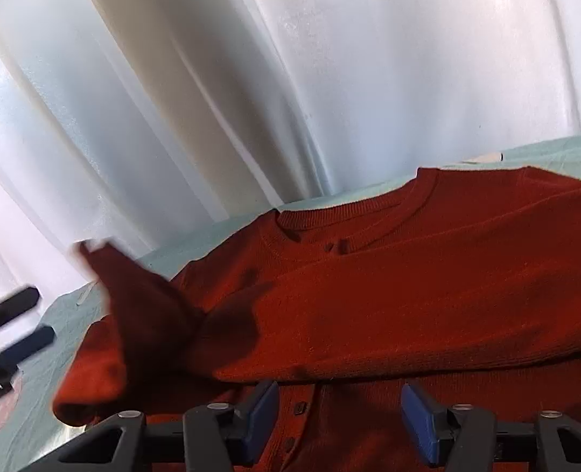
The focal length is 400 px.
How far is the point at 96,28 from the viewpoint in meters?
0.393

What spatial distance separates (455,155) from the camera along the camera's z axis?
0.437 meters

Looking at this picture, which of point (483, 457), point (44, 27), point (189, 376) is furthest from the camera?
point (44, 27)

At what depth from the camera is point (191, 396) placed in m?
0.283

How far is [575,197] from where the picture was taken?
22.7cm

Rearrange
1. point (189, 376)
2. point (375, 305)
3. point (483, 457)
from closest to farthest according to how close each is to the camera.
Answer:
point (483, 457) < point (375, 305) < point (189, 376)

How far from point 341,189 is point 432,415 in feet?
1.356

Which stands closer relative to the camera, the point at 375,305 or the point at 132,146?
the point at 375,305

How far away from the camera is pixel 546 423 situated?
6.9 cm

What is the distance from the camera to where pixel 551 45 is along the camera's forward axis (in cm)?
32.3

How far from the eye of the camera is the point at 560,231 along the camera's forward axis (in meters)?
0.223

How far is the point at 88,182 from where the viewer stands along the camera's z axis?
541 millimetres

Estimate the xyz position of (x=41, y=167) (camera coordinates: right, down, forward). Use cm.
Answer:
(-38.8, -11.8, 53.2)

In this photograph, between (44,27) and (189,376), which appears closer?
(189,376)

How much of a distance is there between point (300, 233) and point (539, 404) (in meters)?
0.279

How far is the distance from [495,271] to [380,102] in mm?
254

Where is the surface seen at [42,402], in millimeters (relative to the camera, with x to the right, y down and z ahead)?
(-298, 177, 375)

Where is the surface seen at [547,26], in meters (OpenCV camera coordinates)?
(0.251, -0.231, 0.312)

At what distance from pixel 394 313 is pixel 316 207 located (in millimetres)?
193

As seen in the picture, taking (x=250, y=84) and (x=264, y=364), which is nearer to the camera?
(x=264, y=364)

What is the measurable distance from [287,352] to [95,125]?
41.1 centimetres

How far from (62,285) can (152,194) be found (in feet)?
1.041

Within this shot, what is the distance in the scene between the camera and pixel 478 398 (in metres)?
0.169
